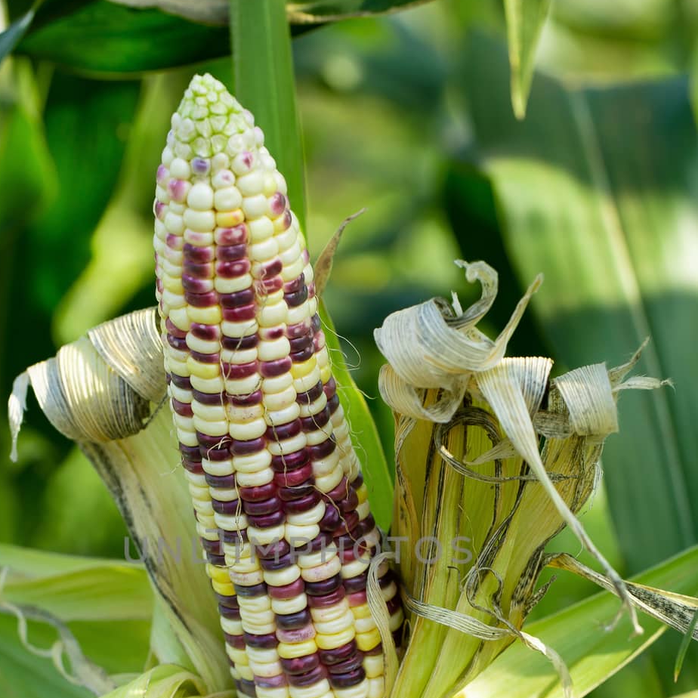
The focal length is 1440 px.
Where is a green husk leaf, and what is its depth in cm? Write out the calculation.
Pixel: (133, 465)
Opposite edges: (81, 338), (223, 687)
Size in pixels = sqrt((223 - 81)^2 + (687 - 338)^2) = 377 px
True size ≈ 10.0 cm
Depth = focal length * true size / size in pixels = 1440 * 10.0 / 377 = 38.2 cm
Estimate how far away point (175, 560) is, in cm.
38.7
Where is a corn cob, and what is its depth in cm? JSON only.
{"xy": [266, 433], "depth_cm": 33.8}
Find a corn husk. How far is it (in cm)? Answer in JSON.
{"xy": [482, 495], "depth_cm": 35.2}
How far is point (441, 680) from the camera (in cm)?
35.8
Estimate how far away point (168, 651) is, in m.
0.388
